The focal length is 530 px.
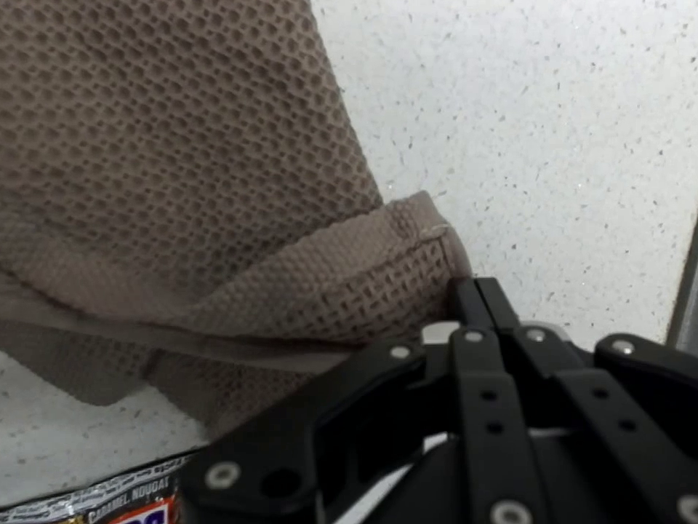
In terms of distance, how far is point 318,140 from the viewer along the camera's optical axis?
0.18m

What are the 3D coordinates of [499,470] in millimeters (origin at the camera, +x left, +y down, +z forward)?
(-22, 30, 76)

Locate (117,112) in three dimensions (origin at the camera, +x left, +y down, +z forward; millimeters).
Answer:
(79, -51, 185)

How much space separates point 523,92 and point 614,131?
52mm

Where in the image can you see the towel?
[410,233]

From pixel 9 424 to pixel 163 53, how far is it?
0.570ft

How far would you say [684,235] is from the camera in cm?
27.2

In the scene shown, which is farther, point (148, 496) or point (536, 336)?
point (148, 496)

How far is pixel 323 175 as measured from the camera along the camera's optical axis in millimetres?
187

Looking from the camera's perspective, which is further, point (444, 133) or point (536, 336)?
point (444, 133)

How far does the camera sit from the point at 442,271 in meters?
0.17

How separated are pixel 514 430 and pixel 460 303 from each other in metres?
0.06

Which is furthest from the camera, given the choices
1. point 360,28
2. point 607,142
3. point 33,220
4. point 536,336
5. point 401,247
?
point 607,142

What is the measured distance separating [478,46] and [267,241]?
0.12m

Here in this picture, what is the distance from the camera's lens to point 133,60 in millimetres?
182

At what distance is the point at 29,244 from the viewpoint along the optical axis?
0.19 meters

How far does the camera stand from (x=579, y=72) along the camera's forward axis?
0.23 meters

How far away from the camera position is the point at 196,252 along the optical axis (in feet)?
0.64
